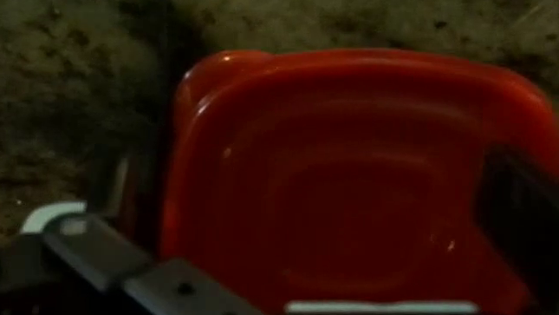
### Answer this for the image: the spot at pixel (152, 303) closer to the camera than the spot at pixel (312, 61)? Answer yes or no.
Yes

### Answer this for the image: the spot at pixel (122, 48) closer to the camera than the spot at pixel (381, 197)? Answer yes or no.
Yes

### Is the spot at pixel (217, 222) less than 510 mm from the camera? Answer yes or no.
Yes

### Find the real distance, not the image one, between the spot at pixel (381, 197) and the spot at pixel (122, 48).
Approx. 120 mm

